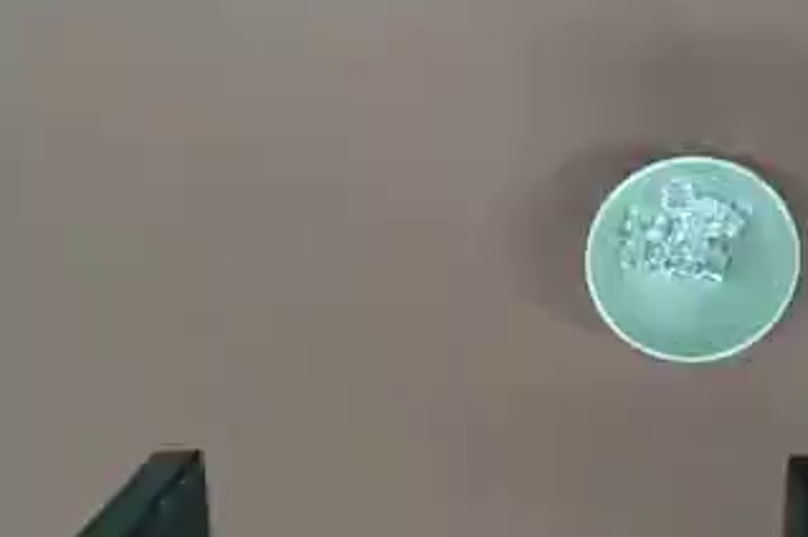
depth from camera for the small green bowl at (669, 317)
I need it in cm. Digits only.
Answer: 58.5
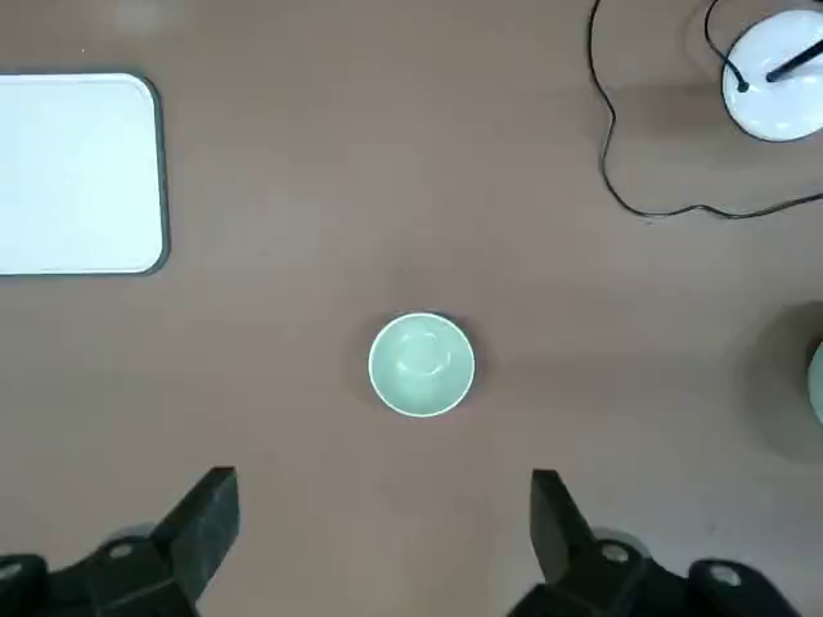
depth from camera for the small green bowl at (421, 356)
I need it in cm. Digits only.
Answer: 61.0
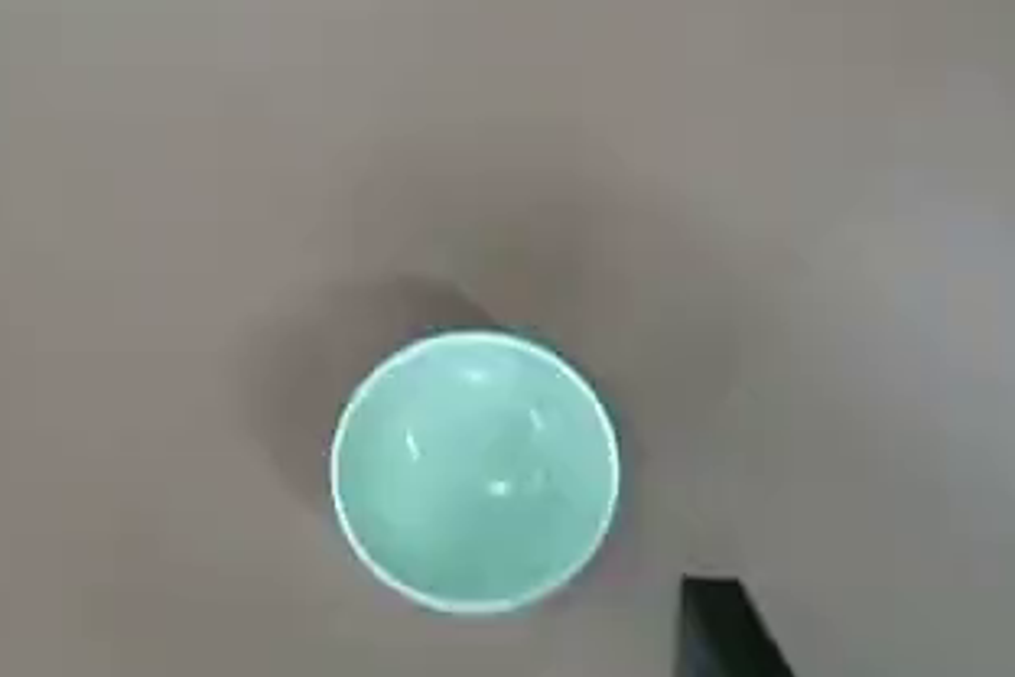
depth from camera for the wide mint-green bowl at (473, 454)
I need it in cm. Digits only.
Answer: 56.9
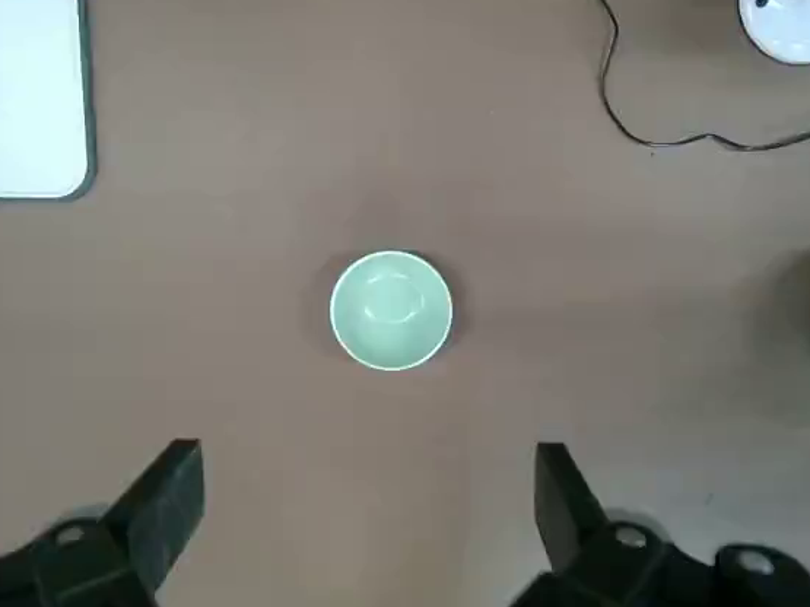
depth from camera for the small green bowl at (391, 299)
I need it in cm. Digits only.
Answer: 60.1
